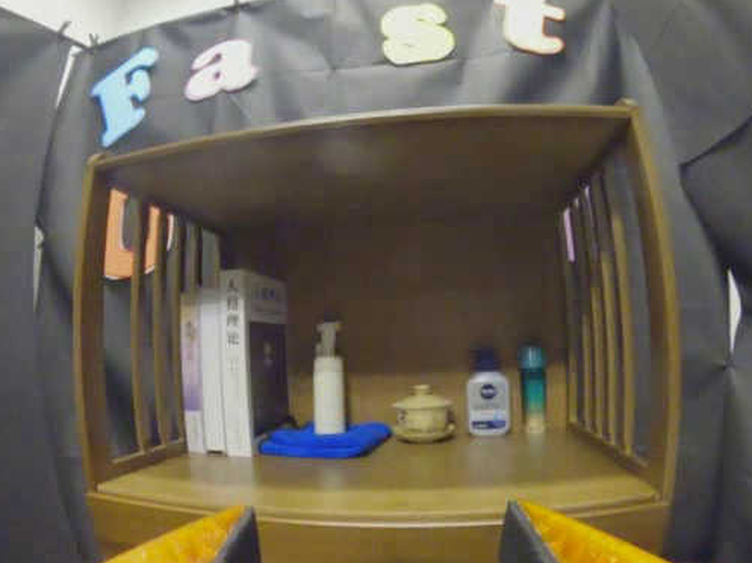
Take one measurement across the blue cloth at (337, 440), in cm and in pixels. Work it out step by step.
Physical span ≈ 17.9 cm
Opposite edges: (262, 442), (384, 439)
Span in the image = √((384 − 262)² + (442 − 439)²) = 122 px
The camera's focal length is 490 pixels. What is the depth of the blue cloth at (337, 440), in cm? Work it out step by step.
Depth = focal length × physical span / span in the image = 490 × 17.9 / 122 = 71.9 cm
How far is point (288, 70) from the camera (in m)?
1.191
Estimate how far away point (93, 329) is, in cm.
45.6
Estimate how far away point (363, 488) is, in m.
0.477
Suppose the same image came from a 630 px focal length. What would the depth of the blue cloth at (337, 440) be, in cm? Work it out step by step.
Depth = focal length × physical span / span in the image = 630 × 17.9 / 122 = 92.4 cm
